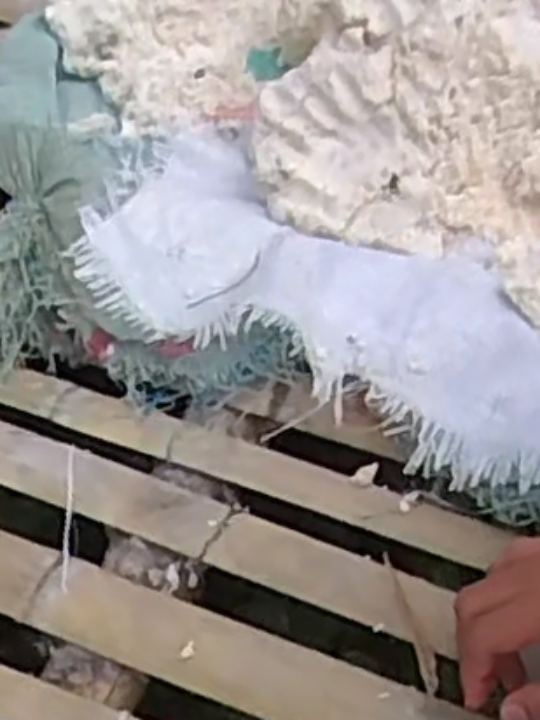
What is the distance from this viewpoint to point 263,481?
67.3 centimetres

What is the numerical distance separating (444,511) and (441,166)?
26.5 cm

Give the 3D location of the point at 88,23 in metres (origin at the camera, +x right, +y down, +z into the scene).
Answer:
(-0.146, -0.271, 0.885)

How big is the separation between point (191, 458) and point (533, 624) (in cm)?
25.3

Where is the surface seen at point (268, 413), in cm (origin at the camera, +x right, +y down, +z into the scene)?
(-0.1, 3.5, 70.6)

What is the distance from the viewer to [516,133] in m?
0.789

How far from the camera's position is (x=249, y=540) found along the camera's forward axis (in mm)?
643

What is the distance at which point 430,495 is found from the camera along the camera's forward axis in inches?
25.82

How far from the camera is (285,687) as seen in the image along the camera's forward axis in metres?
0.592

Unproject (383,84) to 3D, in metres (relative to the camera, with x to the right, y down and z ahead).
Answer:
(0.082, -0.198, 0.783)

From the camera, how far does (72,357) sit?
71.5 centimetres

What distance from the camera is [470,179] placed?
2.592 feet

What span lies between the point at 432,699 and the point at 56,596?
0.221 m

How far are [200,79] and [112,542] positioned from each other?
41.2cm

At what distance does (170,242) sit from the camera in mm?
773

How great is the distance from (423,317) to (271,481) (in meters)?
0.155

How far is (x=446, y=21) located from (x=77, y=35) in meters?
0.301

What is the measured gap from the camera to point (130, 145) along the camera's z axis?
0.824m
